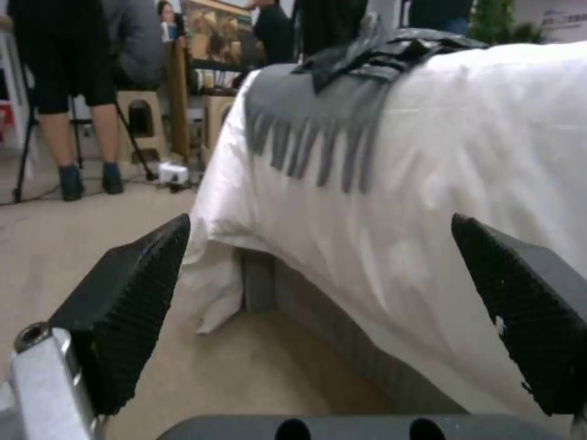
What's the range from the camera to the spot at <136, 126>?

The camera depth at the spot at <136, 126> is 2.351 m.

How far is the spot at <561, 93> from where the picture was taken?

The spot at <561, 93> sits 0.271 m from the camera.

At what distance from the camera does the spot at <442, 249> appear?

The depth of the spot at <442, 249> is 0.352 m.

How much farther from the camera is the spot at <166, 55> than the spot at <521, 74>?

The camera's distance to the spot at <166, 55> is greater than its distance to the spot at <521, 74> by 2.123 m.

